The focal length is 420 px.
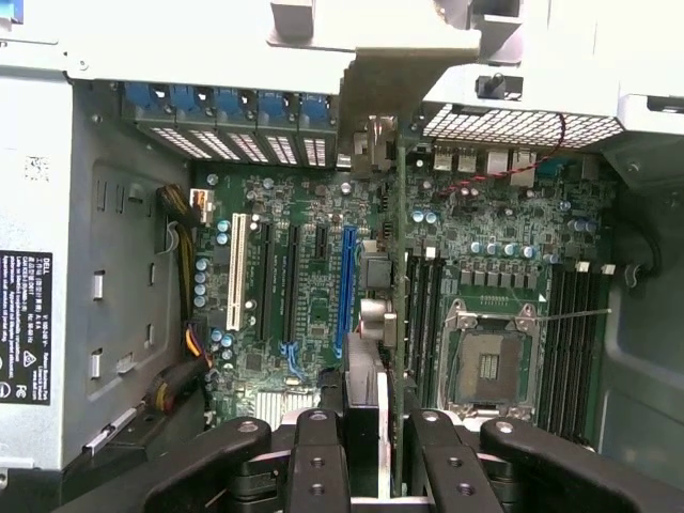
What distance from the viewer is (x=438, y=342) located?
12.85 inches

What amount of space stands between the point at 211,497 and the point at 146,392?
7.53 inches

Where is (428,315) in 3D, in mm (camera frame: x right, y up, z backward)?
(67, -42, -324)

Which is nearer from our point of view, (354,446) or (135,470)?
(135,470)

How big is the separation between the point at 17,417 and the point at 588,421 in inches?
14.74

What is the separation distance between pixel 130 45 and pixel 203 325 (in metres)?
0.197

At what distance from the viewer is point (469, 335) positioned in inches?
12.84

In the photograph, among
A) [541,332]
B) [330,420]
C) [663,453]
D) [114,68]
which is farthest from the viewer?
[541,332]

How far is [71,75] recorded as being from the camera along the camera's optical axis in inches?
6.50

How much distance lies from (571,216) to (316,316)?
0.213 m

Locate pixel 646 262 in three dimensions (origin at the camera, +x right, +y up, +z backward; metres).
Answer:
(0.218, 0.000, -0.297)

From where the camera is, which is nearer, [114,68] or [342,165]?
[114,68]

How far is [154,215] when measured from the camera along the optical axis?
259 mm

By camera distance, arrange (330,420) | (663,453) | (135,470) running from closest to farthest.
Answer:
(135,470), (330,420), (663,453)

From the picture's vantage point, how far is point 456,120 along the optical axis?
0.246 m

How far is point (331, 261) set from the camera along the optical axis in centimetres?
32.2

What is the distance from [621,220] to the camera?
320 mm

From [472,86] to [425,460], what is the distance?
0.146 meters

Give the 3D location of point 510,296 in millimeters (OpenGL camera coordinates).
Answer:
(132, -27, -327)

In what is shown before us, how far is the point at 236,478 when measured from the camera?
0.310 feet

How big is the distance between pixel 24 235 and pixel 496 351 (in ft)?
1.008

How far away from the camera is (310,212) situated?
32.0 centimetres

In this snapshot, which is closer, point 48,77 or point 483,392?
point 48,77
